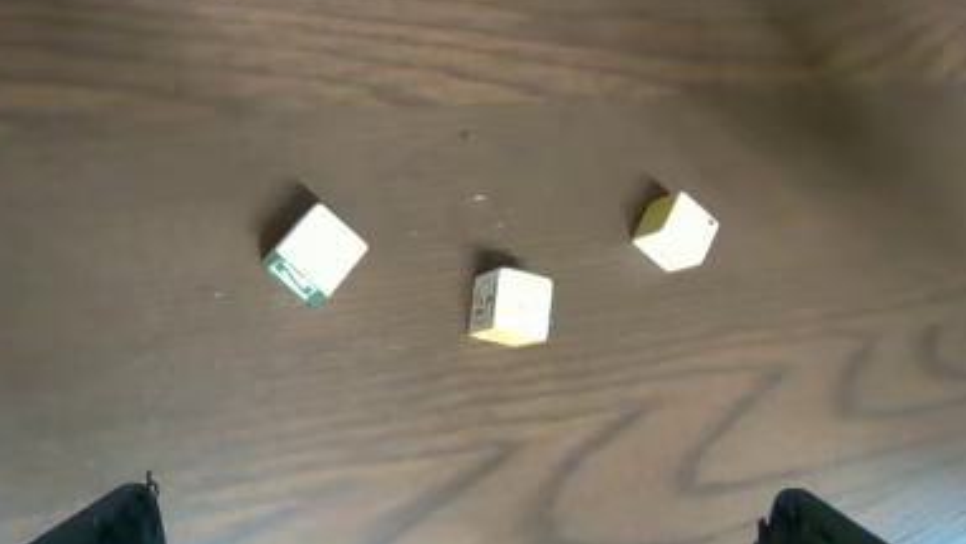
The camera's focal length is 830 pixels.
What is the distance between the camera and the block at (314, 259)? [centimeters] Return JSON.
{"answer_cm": 36}
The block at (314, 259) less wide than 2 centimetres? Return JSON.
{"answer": false}
